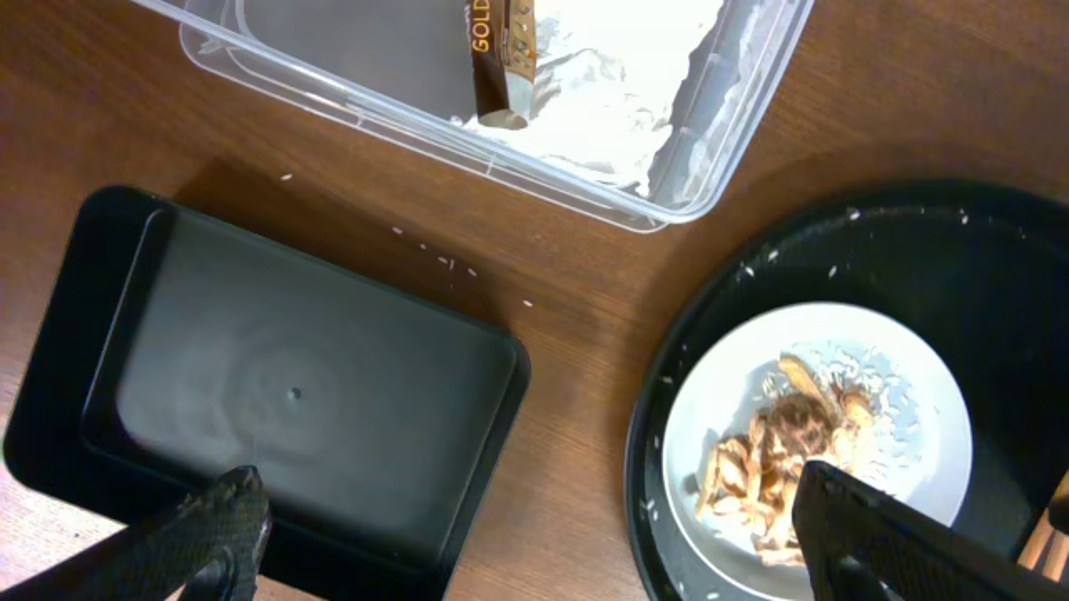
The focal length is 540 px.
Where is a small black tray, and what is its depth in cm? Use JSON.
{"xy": [227, 356], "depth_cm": 34.7}
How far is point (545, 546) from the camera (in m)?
0.355
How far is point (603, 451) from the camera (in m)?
0.351
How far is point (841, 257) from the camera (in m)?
0.340
